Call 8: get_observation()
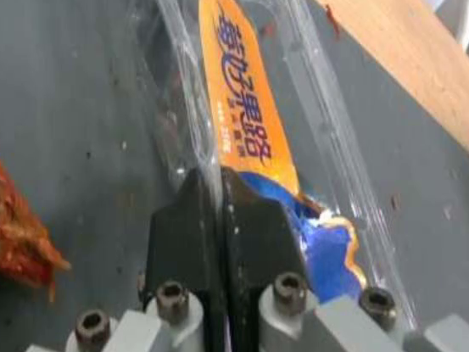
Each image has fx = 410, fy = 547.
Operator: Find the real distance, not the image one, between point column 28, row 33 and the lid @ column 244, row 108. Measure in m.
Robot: 0.086
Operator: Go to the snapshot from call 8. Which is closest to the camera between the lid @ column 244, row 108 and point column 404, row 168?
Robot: lid @ column 244, row 108
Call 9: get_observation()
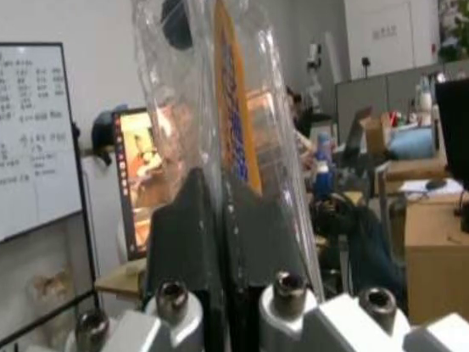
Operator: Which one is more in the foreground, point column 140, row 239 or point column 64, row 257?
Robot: point column 140, row 239
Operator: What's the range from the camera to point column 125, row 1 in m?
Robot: 3.198
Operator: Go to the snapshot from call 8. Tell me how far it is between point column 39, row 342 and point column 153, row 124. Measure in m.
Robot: 0.078
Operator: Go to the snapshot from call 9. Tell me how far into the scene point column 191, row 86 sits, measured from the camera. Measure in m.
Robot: 0.147
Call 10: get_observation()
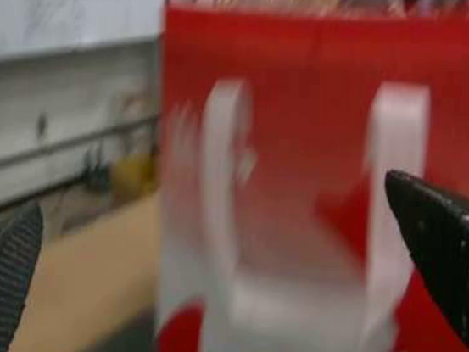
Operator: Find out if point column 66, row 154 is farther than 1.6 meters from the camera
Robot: yes
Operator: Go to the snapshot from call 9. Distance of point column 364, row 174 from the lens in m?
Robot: 2.378
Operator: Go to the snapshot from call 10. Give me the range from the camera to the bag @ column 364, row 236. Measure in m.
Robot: 0.258
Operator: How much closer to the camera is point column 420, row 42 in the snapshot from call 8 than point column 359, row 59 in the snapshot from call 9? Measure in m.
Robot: 4.964
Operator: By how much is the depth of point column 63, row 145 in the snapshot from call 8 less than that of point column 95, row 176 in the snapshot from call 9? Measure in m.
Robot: 2.650
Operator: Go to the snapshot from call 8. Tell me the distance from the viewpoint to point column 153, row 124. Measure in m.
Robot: 0.159
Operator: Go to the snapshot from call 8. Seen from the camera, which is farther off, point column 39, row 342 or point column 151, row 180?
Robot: point column 151, row 180
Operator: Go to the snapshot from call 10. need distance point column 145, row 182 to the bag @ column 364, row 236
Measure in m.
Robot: 1.889
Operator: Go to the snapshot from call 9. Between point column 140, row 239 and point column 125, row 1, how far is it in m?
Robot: 2.342
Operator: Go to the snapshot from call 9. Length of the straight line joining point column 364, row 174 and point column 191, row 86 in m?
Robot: 2.344
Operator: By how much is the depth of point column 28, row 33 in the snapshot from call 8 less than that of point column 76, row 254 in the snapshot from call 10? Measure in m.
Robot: 0.496
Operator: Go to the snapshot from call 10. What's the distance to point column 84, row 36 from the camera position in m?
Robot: 2.398
